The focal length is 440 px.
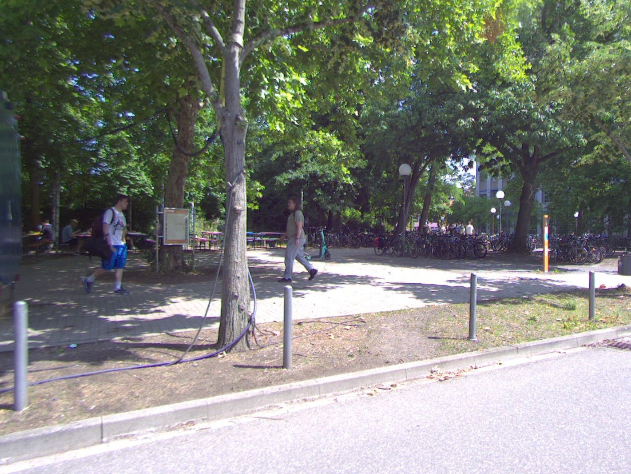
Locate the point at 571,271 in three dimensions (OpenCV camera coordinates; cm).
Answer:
(803, 104, 1307)

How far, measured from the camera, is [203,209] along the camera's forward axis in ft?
93.0

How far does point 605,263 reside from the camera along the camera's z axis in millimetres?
16875

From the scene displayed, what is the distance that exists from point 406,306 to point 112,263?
5.49 metres

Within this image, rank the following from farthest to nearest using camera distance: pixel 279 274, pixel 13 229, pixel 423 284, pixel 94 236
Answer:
pixel 279 274, pixel 423 284, pixel 94 236, pixel 13 229

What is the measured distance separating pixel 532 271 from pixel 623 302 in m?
4.76

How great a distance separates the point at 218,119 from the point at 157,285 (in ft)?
18.6

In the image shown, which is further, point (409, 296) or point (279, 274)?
point (279, 274)

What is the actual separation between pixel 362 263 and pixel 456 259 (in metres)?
4.96

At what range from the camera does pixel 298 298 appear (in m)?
8.14

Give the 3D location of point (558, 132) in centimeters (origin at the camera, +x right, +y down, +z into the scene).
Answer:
(791, -327, 1355)

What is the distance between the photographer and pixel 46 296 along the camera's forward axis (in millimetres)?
8325

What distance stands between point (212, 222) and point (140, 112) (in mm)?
19586

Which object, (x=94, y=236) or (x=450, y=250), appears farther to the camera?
(x=450, y=250)

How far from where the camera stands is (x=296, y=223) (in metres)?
10.5

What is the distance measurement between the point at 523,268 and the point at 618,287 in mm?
3720

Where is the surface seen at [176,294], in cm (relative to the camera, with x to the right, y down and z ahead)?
(-262, 104, 859)

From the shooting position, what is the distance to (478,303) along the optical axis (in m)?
7.51

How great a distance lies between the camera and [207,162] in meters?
16.9

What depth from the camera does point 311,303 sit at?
7.55m

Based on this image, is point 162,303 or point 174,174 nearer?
point 162,303

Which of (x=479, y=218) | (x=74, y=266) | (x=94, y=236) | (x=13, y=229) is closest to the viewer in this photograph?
(x=13, y=229)

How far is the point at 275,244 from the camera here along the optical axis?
25.1 metres
